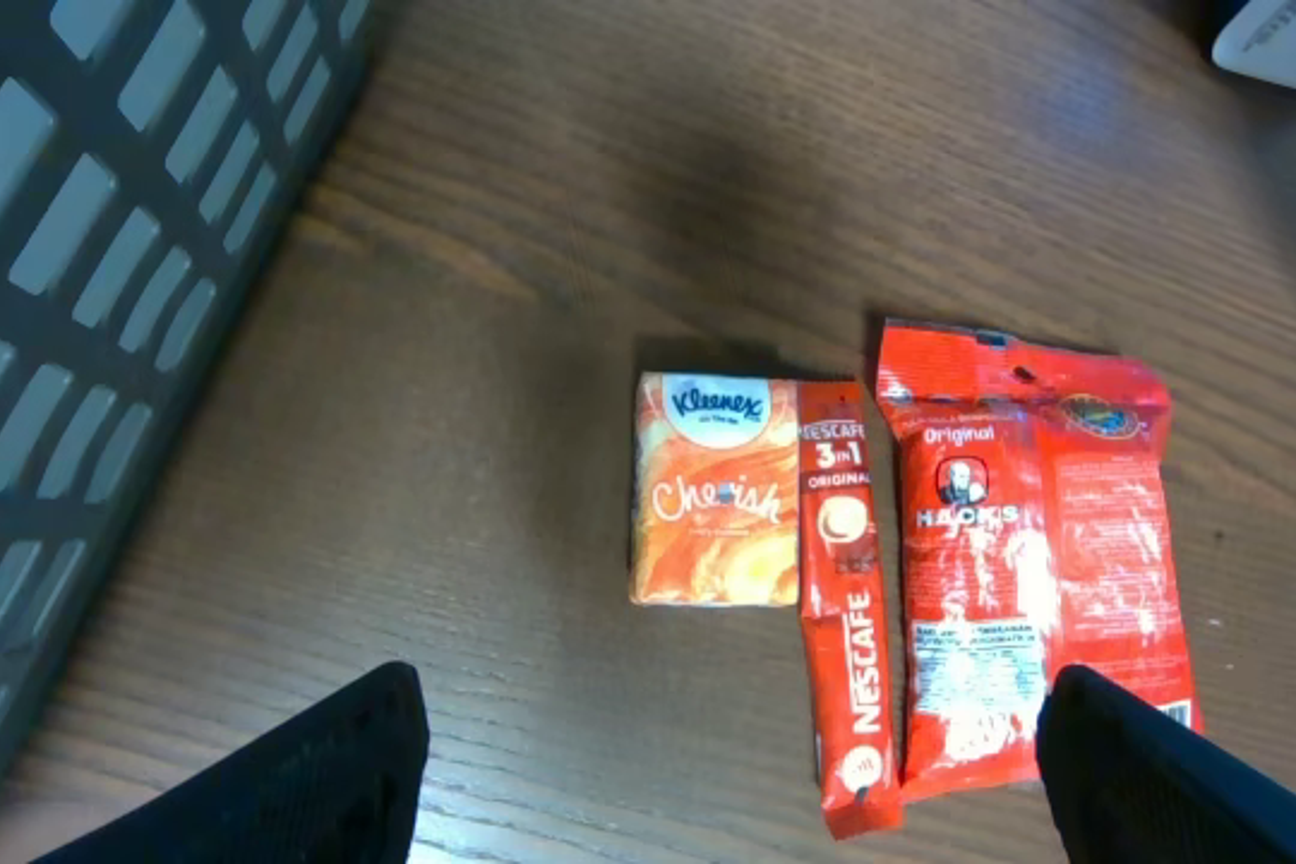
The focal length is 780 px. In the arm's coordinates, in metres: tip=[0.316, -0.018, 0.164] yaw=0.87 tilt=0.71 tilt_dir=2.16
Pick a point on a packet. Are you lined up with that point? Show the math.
Packet: at (1026, 421)
Where the gripper would land if it went straight down: (599, 640)
Gap right in the image ≈ 0.141 m
Gap up in the image ≈ 0.077 m
Image right, in the arm's axes = (cos(yaw), sin(yaw)) = (cos(0.87), sin(0.87)) = (0.645, 0.764)
Image up, in the arm's axes = (-sin(yaw), cos(yaw)) = (-0.764, 0.645)
Move = gap right × image right + gap up × image up = 0.141 × (0.645, 0.764) + 0.077 × (-0.764, 0.645) = (0.032, 0.157) m
New position = tip + move = (0.316, -0.018) + (0.032, 0.157) = (0.348, 0.139) m
Distance to move = √(0.032² + 0.157²) = 0.160 m
Lined up (within 0.02 m)? 0.160 ≥ 0.02, so no
